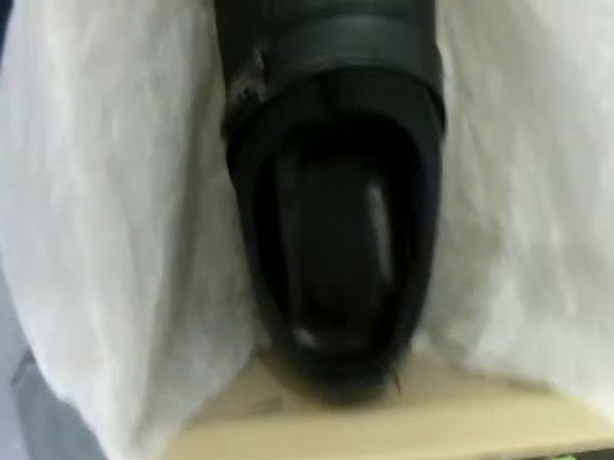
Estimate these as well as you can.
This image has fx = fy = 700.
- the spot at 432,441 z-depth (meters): 0.241
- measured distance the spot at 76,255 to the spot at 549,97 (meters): 0.177
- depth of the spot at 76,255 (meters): 0.225
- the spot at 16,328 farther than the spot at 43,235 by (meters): 1.068
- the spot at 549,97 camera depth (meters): 0.246
